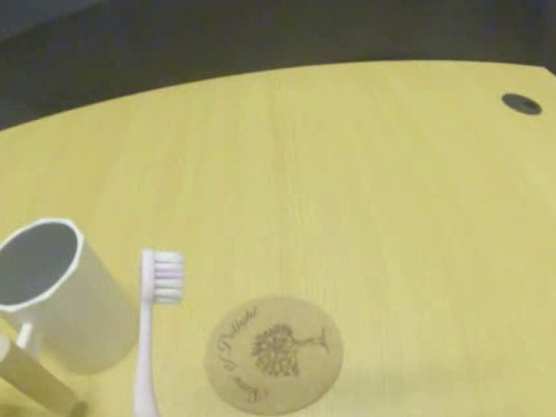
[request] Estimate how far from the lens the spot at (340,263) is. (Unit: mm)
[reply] 300 mm
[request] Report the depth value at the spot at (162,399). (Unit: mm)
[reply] 222 mm
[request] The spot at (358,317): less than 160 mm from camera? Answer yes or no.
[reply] No
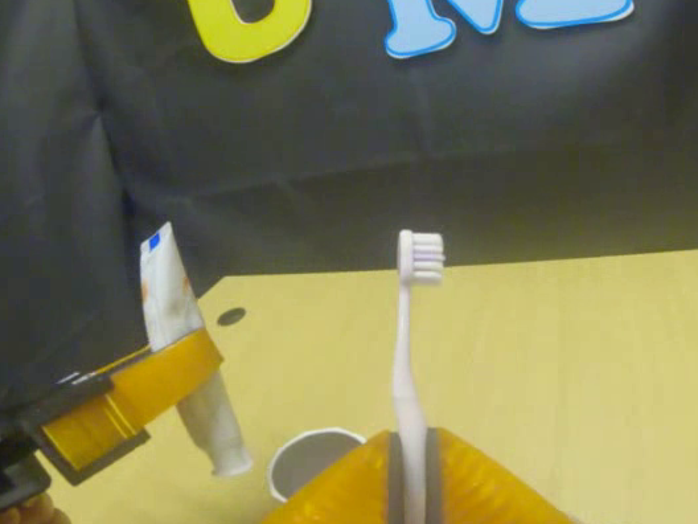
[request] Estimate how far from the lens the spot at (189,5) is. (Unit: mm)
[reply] 724 mm
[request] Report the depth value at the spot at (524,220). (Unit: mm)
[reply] 609 mm
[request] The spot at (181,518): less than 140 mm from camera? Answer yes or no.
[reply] No
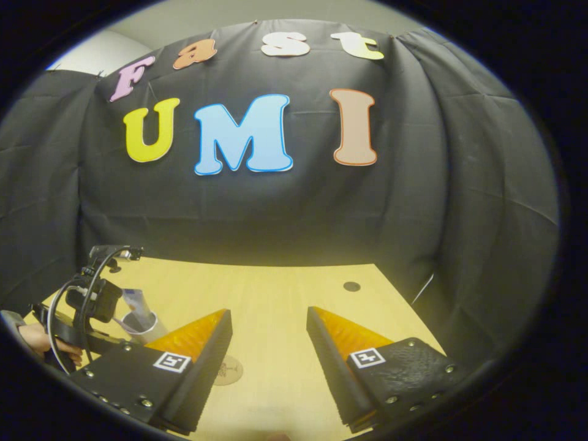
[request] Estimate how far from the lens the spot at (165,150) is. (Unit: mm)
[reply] 634 mm
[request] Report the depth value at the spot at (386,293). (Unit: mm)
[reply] 500 mm
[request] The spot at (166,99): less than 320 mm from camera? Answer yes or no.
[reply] No
